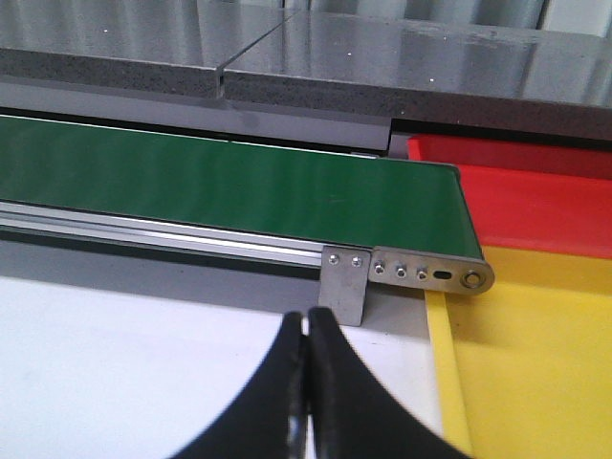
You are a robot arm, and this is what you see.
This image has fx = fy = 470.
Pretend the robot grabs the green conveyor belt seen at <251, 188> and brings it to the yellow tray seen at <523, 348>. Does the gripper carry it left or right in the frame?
Right
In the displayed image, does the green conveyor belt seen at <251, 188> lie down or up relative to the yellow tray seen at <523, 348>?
Up
